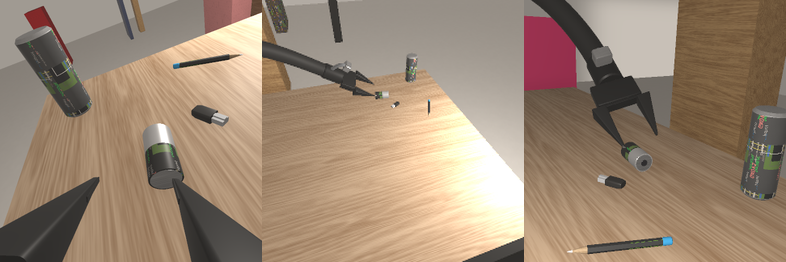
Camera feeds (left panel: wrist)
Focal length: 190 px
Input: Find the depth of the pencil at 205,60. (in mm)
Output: Looks like 319 millimetres.
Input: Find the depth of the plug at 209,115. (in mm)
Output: Looks like 216 millimetres.
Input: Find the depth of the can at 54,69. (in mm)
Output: Looks like 274 millimetres.
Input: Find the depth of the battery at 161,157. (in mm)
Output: Looks like 168 millimetres.
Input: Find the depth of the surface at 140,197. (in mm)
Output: Looks like 183 millimetres.
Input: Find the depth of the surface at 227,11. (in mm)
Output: Looks like 1392 millimetres.
